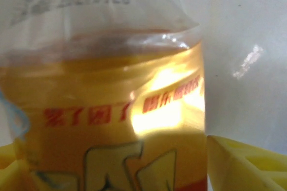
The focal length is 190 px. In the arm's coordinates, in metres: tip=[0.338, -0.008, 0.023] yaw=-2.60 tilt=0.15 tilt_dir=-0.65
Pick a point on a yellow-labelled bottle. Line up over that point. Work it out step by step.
Yellow-labelled bottle: at (107, 106)
Where the gripper would land: (133, 135)
Error right in the picture: about -0.005 m
Error up in the picture: about 0.036 m
Picture right, in the arm's axes = (cos(yaw), sin(yaw)) = (cos(-2.60), sin(-2.60)) = (-0.857, -0.516)
Picture up, in the arm's axes = (-sin(yaw), cos(yaw)) = (0.516, -0.857)
Move = error right * picture right + error up * picture up = -0.005 * (-0.857, -0.516) + 0.036 * (0.516, -0.857) = (0.023, -0.028) m
Target = tip + move = (0.338, -0.008) + (0.023, -0.028) = (0.361, -0.036) m
Length of the move = sqrt(0.023^2 + (-0.028)^2) = 0.036 m
Lined up before the move (within 0.02 m)? 0.036 >= 0.02, so no
